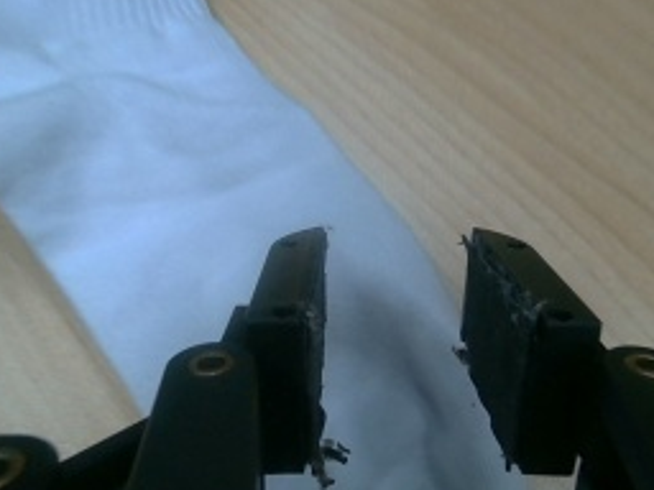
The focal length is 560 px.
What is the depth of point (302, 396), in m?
0.076
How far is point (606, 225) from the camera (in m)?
0.168
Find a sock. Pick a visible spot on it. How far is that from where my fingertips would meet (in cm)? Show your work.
Where the fingertips would meet: pixel (384, 294), depth ≈ 11.2 cm
Sock: pixel (103, 111), depth ≈ 16.4 cm
Ahead = object depth - fingertip depth = 16.4 - 11.2 = 5.2 cm
Right of the fingertips ≈ -7.9 cm
Down from the fingertips ≈ -5.1 cm
Distance = sqrt(ahead^2 + right^2 + down^2) = sqrt(5.2^2 + (-7.9)^2 + (-5.1)^2) = 10.7 cm
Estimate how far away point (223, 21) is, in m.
0.187
